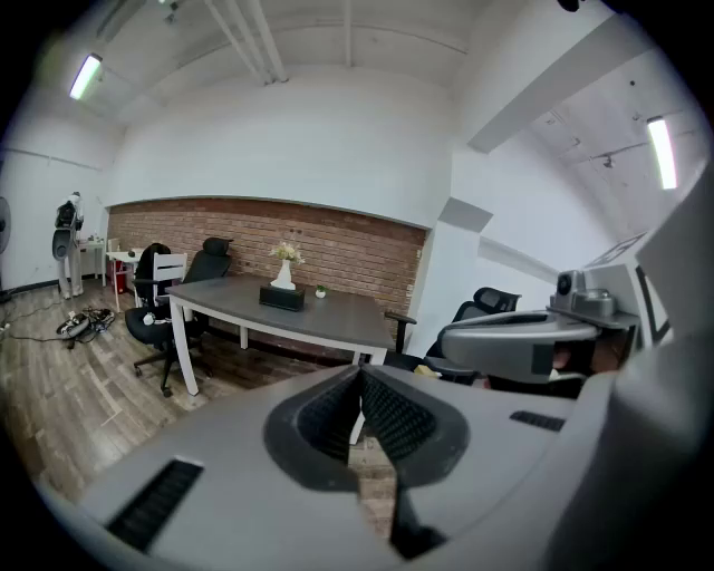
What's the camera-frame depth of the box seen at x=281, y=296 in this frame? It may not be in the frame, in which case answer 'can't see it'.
About 78.5 centimetres.

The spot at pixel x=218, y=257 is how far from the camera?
118.0 centimetres, roughly.

